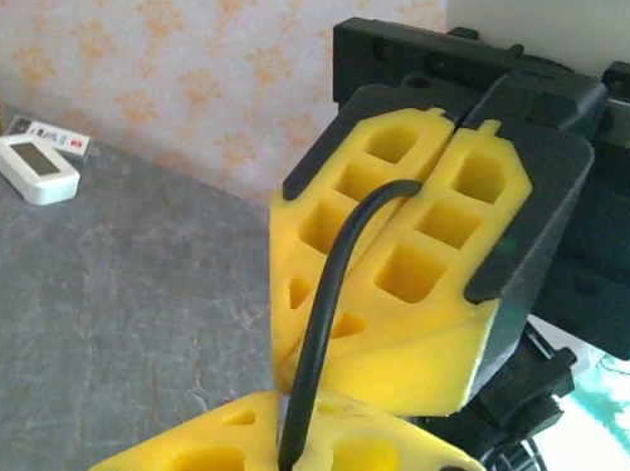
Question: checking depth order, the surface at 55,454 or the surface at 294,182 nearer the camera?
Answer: surface at 294,182

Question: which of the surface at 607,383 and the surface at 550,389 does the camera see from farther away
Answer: surface at 607,383

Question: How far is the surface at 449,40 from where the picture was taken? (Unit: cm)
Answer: 12.8

